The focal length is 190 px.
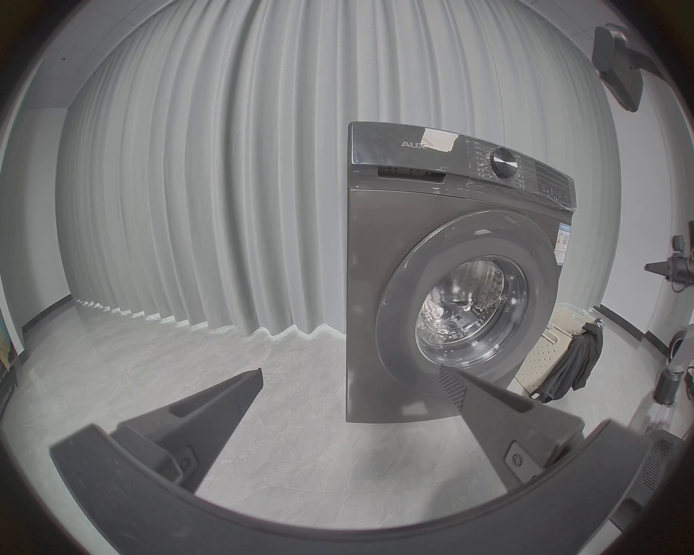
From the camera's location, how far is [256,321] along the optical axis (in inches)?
40.80

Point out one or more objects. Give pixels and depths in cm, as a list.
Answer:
- curtain [216, 180]: 70.7 cm

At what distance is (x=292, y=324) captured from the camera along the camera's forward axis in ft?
3.560

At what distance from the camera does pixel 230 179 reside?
74.7 centimetres

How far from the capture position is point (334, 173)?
75.2 cm

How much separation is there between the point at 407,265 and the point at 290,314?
34.68 inches

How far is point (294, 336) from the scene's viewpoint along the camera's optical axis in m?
1.036

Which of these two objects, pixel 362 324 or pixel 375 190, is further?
pixel 362 324

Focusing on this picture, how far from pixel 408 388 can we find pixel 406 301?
0.837ft

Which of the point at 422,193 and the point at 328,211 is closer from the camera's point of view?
the point at 422,193

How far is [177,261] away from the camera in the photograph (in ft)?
2.843

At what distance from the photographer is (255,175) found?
0.735 meters

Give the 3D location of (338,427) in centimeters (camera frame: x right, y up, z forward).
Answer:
(-2.8, -52.6, 55.0)

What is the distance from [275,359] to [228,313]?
0.458 metres

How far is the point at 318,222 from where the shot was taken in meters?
0.852

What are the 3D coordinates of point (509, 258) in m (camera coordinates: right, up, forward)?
(0.338, 0.039, 0.314)

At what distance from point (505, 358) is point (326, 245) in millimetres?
807

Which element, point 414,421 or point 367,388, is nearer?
point 367,388
